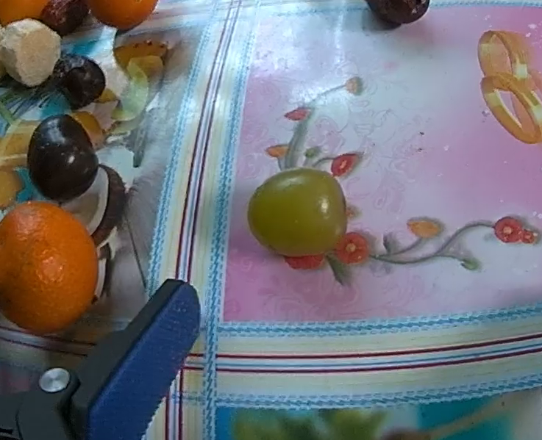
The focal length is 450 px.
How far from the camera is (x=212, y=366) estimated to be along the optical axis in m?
0.111

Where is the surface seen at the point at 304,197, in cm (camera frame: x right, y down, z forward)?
(0.8, -0.5, 10.6)

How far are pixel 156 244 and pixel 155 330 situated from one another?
0.134ft

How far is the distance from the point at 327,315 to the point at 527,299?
51mm

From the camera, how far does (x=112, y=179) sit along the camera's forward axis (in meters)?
0.144

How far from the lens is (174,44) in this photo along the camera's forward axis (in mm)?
170

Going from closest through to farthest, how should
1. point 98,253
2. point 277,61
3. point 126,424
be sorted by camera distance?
point 126,424 → point 98,253 → point 277,61

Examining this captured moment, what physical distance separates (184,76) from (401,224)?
9.6cm

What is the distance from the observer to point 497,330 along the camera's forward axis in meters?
0.098

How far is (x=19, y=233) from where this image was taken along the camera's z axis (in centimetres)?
10.5

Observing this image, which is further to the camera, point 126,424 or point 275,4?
point 275,4

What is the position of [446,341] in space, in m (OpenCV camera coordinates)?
(0.040, 0.030, 0.101)

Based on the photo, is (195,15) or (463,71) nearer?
(463,71)

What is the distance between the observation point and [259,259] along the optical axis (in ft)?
0.398

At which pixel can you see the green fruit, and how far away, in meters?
(297,212), 0.106 meters

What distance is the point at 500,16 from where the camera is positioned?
144 millimetres

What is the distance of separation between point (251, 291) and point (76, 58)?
111mm

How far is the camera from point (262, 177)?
13.3cm
